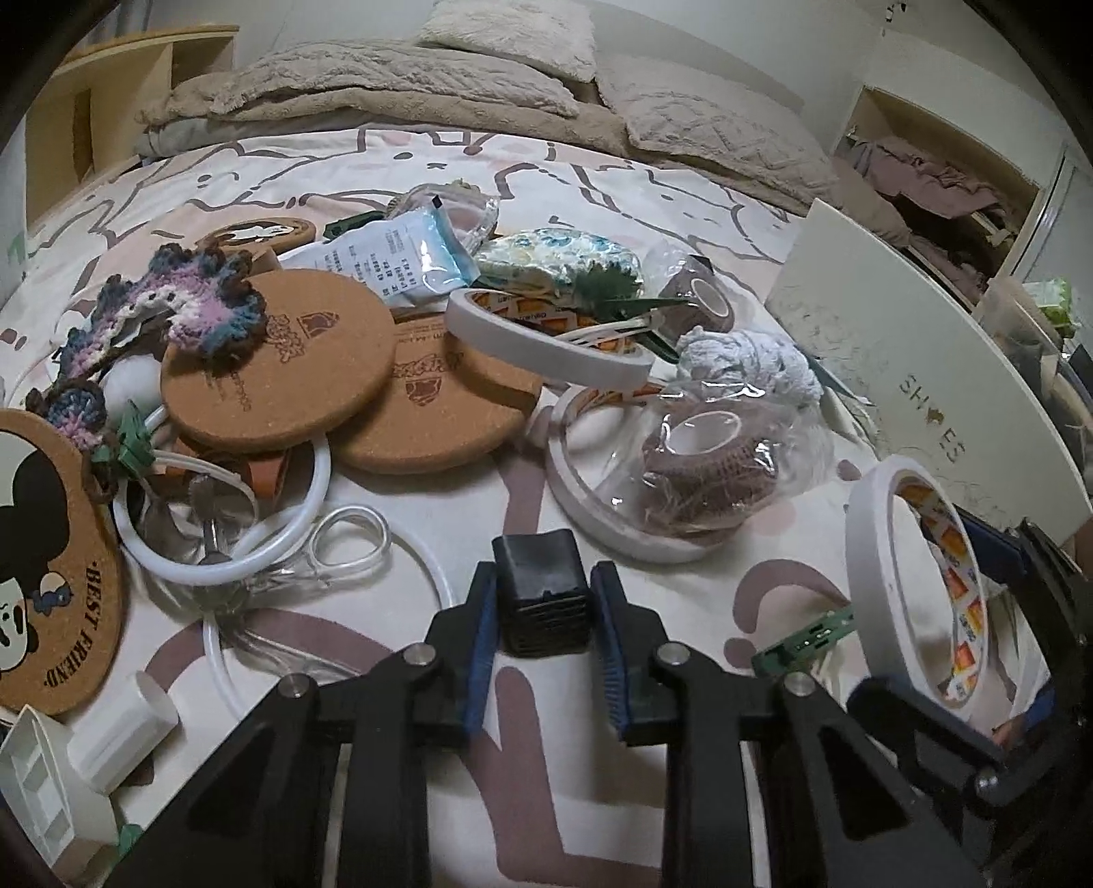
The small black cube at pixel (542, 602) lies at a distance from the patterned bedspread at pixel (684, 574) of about 0.063m.
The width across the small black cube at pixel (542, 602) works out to 0.024m.
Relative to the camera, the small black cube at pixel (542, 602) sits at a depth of 0.102m.
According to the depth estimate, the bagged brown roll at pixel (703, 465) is 0.123m from the camera.
